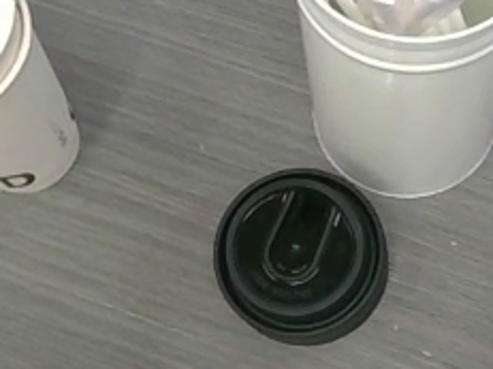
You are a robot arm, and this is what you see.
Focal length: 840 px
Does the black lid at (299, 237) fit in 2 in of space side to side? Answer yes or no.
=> No
